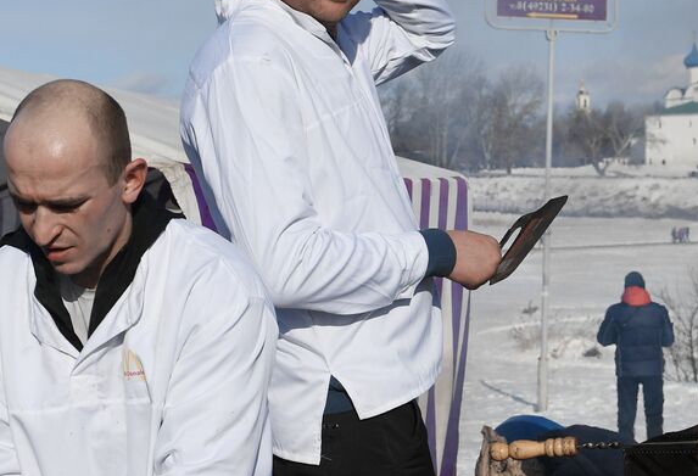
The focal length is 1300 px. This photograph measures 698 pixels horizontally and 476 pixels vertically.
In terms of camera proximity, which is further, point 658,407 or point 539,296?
point 539,296

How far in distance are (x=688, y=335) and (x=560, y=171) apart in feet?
117

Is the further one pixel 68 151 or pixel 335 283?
pixel 335 283

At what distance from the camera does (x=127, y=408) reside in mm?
2503

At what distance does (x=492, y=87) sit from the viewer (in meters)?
51.1

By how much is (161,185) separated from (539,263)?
29.8 meters

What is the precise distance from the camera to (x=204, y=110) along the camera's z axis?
2.96 meters

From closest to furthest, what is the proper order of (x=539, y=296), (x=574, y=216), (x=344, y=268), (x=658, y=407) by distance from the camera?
(x=344, y=268) < (x=658, y=407) < (x=539, y=296) < (x=574, y=216)

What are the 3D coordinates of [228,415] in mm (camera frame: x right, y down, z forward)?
(-227, 335, 2433)

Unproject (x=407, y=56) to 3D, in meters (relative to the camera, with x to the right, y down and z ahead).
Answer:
(0.16, -0.51, 3.77)

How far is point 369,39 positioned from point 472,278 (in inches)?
37.9

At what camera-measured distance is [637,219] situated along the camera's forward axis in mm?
43247

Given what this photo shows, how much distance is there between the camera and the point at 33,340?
2.52 m

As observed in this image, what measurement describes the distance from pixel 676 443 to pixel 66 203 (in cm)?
156

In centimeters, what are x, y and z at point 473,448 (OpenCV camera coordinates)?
(119, 202, 1249)

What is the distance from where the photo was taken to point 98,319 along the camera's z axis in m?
2.47

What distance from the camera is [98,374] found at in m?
2.50

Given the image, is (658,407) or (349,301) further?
(658,407)

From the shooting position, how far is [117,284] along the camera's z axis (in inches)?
96.9

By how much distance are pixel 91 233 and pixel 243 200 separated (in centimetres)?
54

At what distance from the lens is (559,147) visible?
60.2 meters

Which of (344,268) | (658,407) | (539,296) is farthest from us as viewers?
(539,296)

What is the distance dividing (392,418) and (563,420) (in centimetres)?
1246
